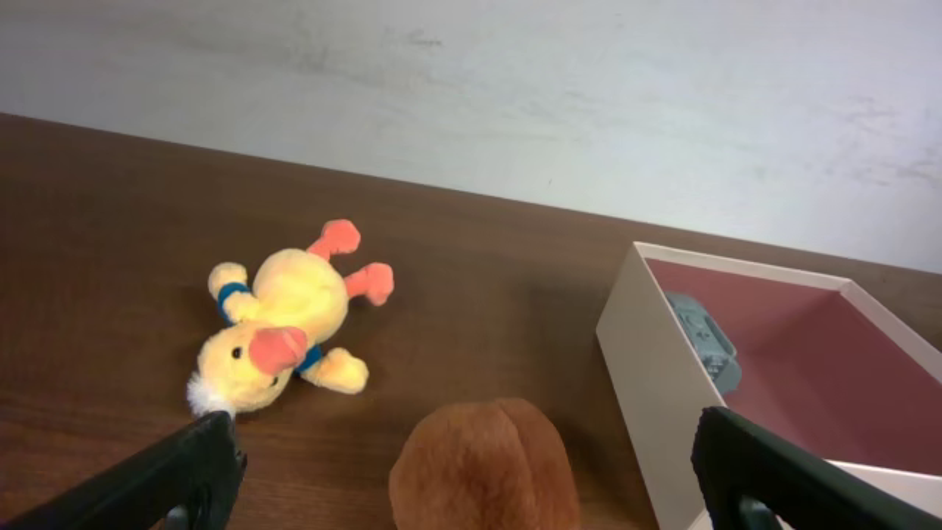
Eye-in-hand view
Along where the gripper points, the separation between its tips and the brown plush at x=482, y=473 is 6 centimeters.
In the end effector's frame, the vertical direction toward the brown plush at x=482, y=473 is down.
